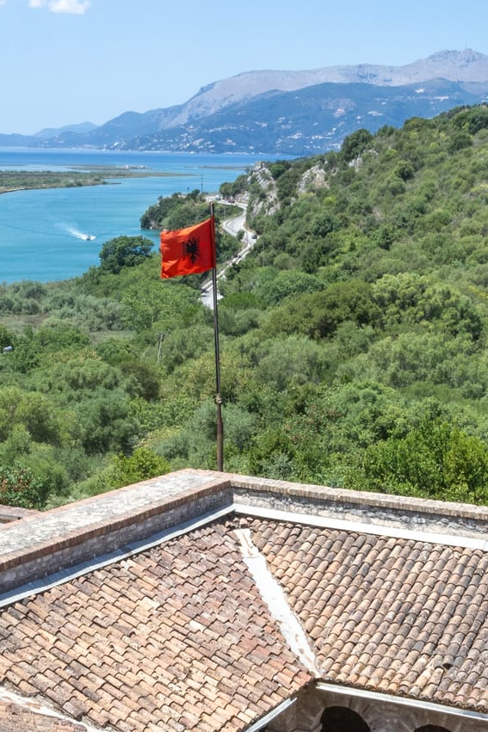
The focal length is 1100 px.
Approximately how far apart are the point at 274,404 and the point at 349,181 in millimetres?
29978

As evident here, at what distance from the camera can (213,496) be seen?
1501 centimetres

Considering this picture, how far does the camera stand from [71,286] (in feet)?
230

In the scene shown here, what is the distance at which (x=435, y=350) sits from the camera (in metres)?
30.8

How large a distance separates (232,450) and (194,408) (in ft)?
11.6

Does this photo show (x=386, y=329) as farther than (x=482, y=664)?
Yes

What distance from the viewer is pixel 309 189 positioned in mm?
60601

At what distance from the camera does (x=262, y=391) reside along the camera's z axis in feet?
95.1

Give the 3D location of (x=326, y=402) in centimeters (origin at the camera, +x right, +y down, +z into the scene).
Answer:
(194, 86, 2641)

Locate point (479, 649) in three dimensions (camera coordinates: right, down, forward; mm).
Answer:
(2651, 3202, 12883)

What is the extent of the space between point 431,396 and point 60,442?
9.32m

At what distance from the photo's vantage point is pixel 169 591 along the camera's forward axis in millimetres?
13071

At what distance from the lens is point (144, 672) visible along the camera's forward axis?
11564 millimetres

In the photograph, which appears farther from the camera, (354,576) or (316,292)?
(316,292)

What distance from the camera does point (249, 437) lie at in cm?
2574

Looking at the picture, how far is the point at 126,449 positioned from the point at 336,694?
590 inches

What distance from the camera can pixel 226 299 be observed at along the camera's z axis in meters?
43.6

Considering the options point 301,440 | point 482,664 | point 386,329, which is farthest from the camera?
point 386,329

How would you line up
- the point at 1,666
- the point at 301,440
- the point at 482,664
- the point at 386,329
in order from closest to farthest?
the point at 1,666, the point at 482,664, the point at 301,440, the point at 386,329

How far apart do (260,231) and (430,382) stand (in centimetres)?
3044

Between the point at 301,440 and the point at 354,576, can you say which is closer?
the point at 354,576

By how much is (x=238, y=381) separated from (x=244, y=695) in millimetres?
18898

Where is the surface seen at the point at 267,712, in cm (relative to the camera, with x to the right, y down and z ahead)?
(23, 366, 1192)
